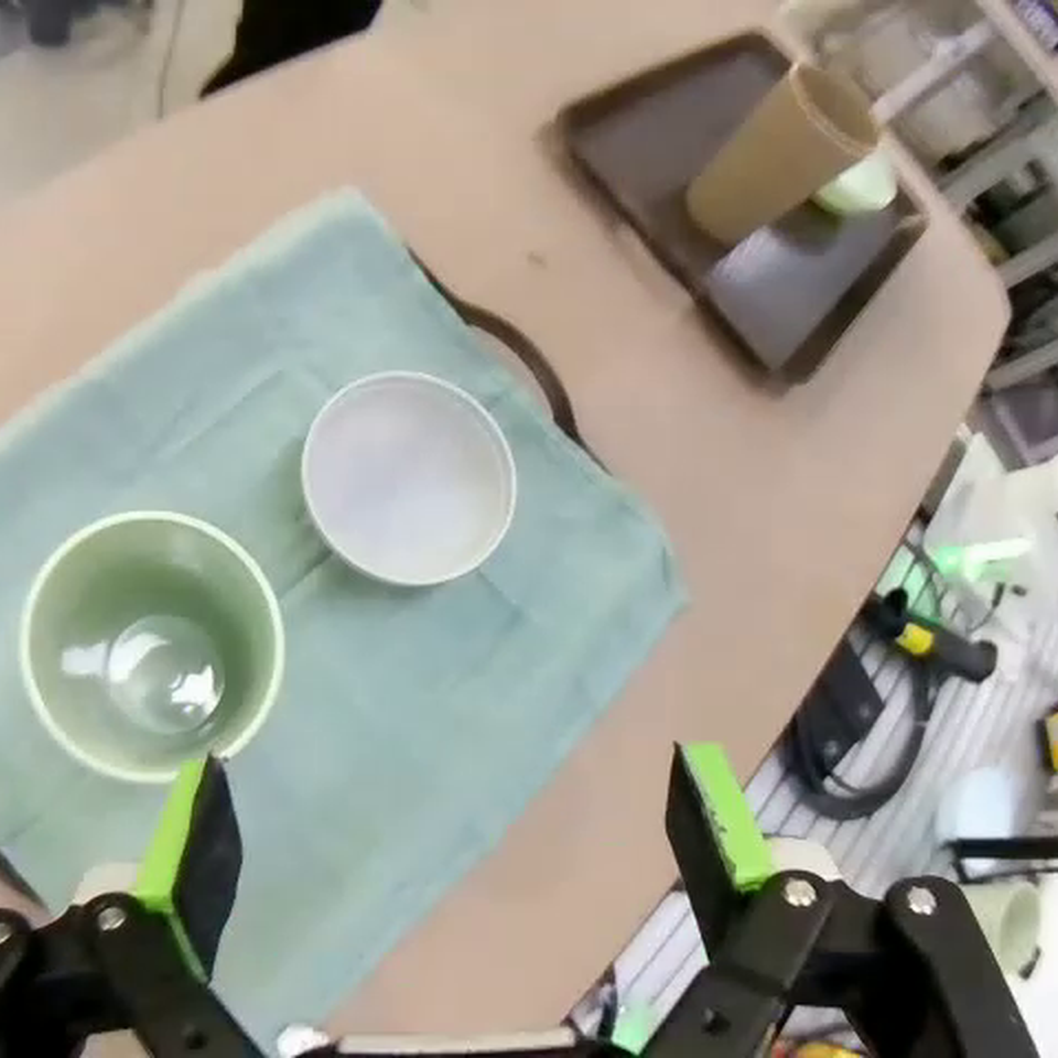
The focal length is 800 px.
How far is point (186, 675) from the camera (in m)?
0.39
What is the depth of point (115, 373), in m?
0.39
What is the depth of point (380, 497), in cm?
43.8
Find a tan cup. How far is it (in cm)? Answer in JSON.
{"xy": [812, 126], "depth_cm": 46.6}
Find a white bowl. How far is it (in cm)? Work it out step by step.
Location: (408, 468)
Opposite edges: (408, 373), (408, 585)
Size in pixels = 585 - 373 = 212 px
True size ≈ 11.3 cm
Distance = focal length * true size / size in pixels = 800 * 11.3 / 212 = 42.6 cm
